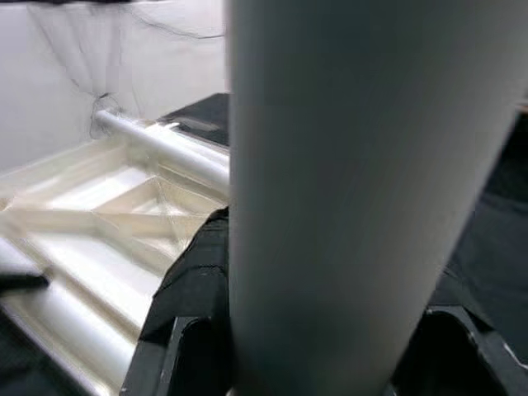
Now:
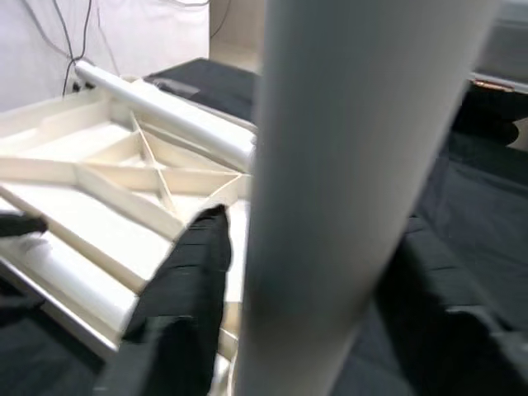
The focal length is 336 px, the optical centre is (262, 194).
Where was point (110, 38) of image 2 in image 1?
[131, 79]
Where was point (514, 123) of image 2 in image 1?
out of view
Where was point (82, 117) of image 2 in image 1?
[100, 164]
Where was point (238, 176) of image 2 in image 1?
hidden
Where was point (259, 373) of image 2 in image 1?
out of view
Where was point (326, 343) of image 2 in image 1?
on the gripper
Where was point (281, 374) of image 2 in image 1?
out of view
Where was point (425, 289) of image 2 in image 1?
on the gripper
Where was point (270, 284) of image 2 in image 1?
on the gripper
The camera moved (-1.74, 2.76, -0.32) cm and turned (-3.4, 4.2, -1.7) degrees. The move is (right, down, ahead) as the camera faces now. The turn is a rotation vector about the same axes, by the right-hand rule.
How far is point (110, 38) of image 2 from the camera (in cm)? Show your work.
Match in image 1: (131, 79)
Lens distortion: small
Corrected for the turn = (131, 79) rotated by (3.4, -4.2, 1.7) degrees = (102, 48)
Shift in y = 48 - 38 = 10 px
Pixels from centre = 48 - 194 = -146 px
Depth = (focal length * move down - pixels from centre * move ahead) / shift = (336 * 2.76 - (-146) * (-0.32)) / 10 = (927.36 - 46.72) / 10 = 880.64 / 10 = 88.1 cm
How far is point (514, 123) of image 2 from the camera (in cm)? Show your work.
Match in image 1: out of view, so can't triangulate
Estimated depth: about 61.3 cm
